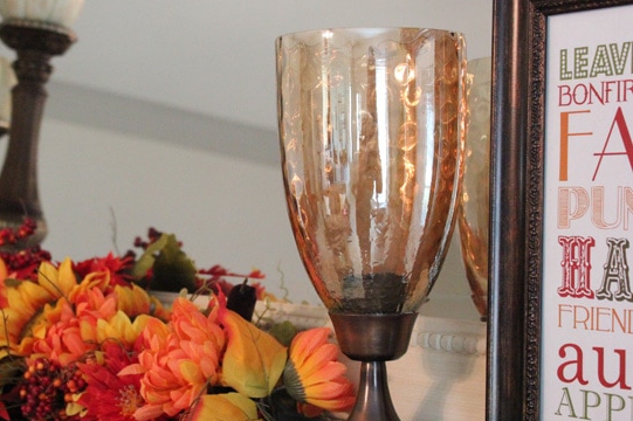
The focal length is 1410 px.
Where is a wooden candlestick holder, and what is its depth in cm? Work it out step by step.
Pixel: (25, 128)
Opposite edges: (11, 226), (39, 22)
Size in the image = √((39 − 11)² + (226 − 22)²) = 206 px
Real size ≈ 22.8 cm
Distance from the camera = focal length × real size ÷ size in the image = 1410 × 22.8 ÷ 206 = 156.1 cm
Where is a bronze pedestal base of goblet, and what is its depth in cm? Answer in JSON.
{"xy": [373, 415], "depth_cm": 93.4}
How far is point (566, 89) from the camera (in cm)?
88.0
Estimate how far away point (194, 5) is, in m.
1.310
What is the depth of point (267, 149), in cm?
116.5
